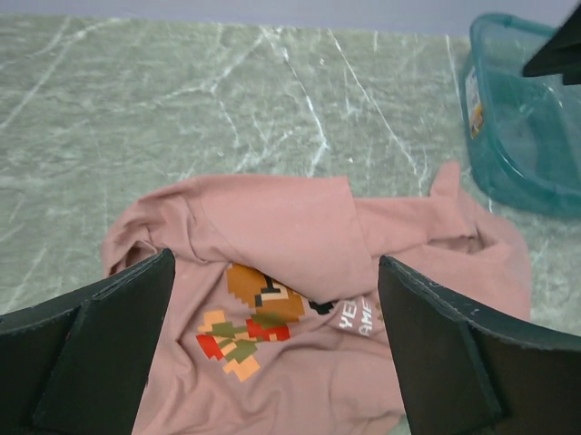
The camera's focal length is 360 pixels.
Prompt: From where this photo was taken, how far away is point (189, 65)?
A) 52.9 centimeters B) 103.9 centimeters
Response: A)

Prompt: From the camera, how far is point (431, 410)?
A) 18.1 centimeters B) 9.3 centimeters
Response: B)

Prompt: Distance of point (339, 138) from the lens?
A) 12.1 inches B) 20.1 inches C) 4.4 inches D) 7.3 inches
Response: B)

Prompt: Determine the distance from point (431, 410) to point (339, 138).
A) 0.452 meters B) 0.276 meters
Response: A)

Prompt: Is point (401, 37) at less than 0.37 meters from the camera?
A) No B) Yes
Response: A)

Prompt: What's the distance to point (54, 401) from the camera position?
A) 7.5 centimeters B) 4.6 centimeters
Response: A)

